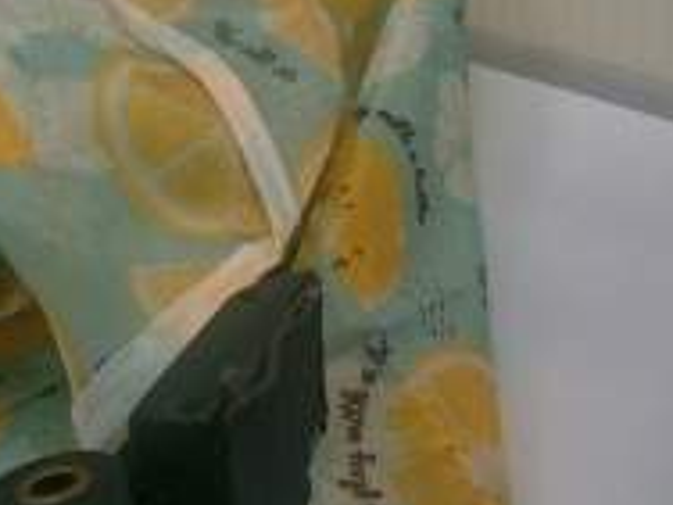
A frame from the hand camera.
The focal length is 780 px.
Relative to the camera, pixel <409, 327> sits at a depth of 164mm.
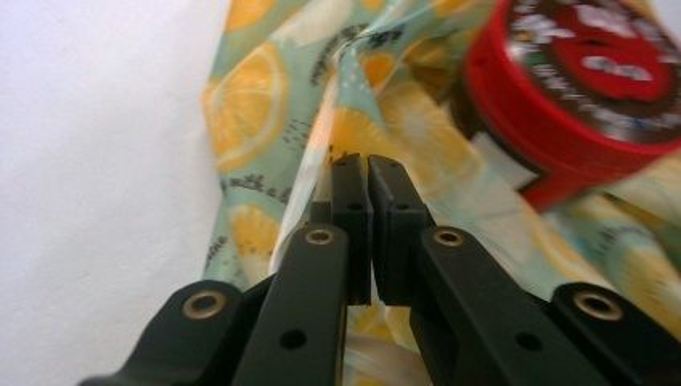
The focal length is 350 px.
Relative to the camera, pixel <352, 53> sits at a depth of 95mm.
